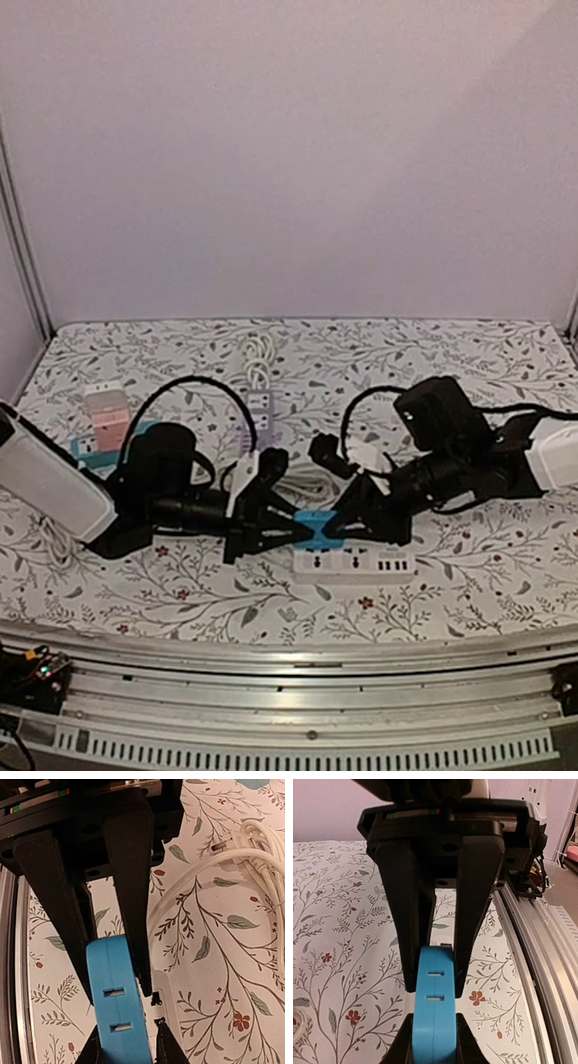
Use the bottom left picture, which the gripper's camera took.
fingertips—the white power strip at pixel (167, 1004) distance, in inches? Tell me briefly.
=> Right now, the white power strip at pixel (167, 1004) is 3.8 inches from the gripper tips.
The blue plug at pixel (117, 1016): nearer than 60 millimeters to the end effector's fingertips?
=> yes
